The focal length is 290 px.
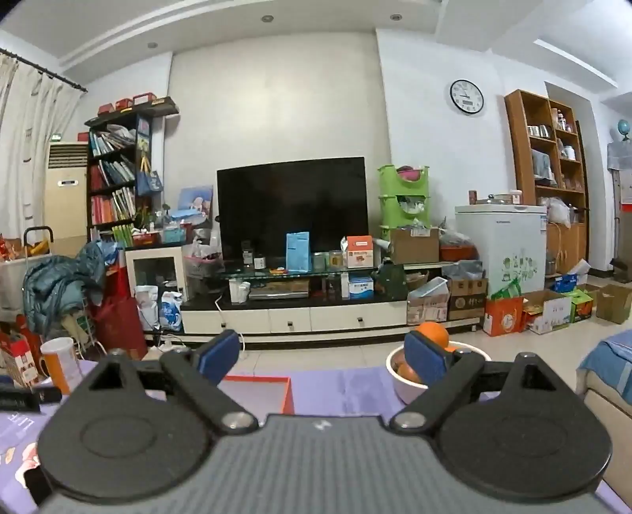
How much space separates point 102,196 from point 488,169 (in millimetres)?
3114

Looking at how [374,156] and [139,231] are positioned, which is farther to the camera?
[374,156]

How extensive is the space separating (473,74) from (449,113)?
0.517 metres

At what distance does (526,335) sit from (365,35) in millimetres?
2583

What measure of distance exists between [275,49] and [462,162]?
1.773 metres

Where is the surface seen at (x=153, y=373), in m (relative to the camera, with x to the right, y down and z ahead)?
(-0.054, 0.035, 0.077)

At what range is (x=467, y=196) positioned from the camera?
6.672 ft

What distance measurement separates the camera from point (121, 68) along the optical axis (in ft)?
6.019

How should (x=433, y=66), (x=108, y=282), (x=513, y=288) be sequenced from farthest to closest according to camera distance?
(x=433, y=66), (x=513, y=288), (x=108, y=282)

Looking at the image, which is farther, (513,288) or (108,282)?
(513,288)

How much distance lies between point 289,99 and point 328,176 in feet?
2.616

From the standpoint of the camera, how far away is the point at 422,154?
2.022m

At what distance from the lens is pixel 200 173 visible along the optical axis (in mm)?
2083

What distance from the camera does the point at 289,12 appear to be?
1673 mm

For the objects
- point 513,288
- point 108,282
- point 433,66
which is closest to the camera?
point 108,282

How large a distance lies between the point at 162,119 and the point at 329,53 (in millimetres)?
1471

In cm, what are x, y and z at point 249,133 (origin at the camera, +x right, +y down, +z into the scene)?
(-58.8, -99.1, 205.1)

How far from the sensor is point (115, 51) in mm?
1601

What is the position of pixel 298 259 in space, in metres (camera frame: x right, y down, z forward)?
(-0.160, -0.020, 1.747)

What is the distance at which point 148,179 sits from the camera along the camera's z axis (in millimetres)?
1869

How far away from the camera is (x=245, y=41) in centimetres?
191.5

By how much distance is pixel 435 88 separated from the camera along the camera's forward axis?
192.9cm

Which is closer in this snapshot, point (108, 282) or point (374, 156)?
point (108, 282)
